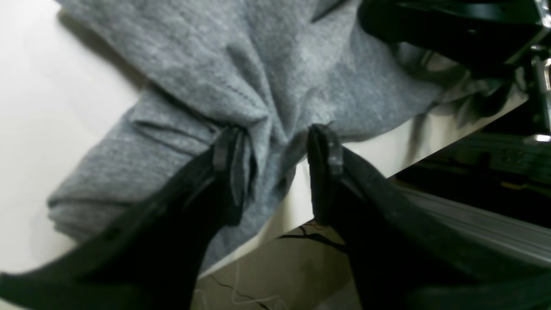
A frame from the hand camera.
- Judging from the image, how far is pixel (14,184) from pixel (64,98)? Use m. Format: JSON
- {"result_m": 0.037}
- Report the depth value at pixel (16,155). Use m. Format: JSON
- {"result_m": 0.084}
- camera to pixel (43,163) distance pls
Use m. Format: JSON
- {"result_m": 0.088}
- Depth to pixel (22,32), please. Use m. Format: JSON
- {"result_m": 0.080}
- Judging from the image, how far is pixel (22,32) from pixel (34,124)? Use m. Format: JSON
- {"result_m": 0.032}
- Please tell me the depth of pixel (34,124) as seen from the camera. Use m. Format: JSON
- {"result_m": 0.086}
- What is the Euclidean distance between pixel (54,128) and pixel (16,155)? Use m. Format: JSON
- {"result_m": 0.015}
